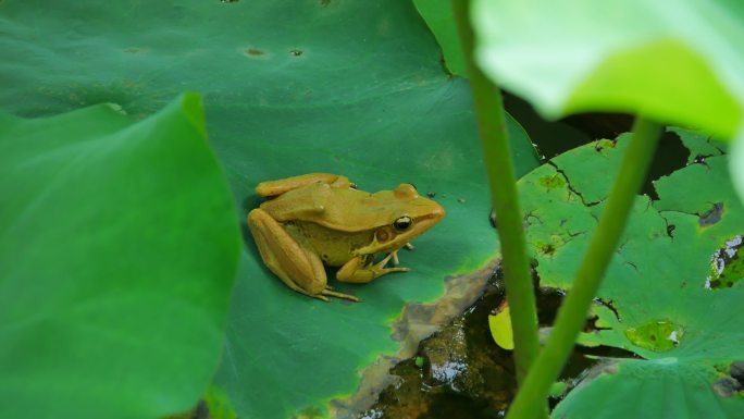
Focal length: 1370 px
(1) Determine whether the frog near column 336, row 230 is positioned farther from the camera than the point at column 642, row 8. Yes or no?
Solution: yes
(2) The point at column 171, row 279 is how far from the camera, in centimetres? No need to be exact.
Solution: 23
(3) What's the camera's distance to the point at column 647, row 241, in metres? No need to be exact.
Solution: 0.35
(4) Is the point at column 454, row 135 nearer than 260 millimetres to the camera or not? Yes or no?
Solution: no
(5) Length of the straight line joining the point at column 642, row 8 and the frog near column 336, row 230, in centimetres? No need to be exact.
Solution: 20
